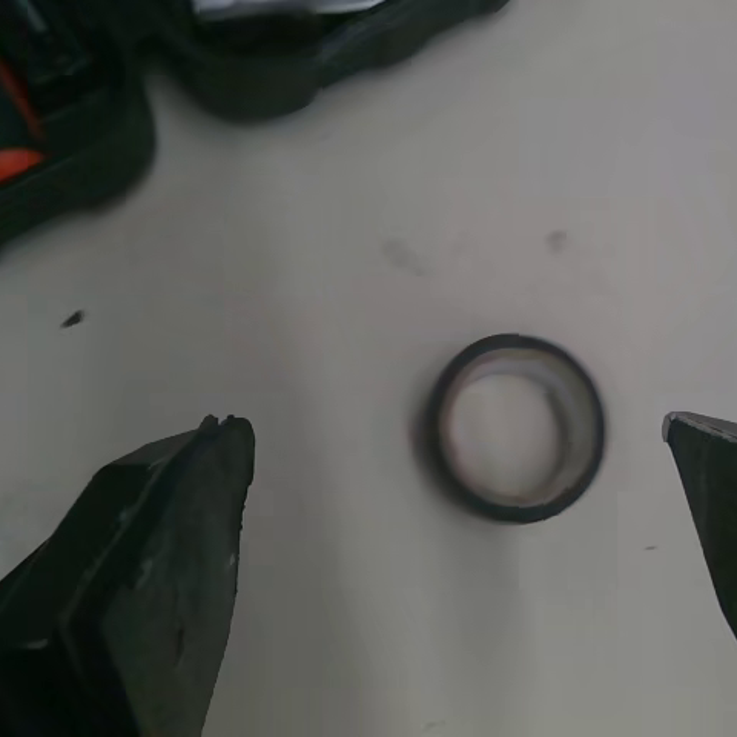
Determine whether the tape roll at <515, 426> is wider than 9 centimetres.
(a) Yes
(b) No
(b) No
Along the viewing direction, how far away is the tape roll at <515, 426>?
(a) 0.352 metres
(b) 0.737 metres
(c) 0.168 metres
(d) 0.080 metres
(c) 0.168 metres
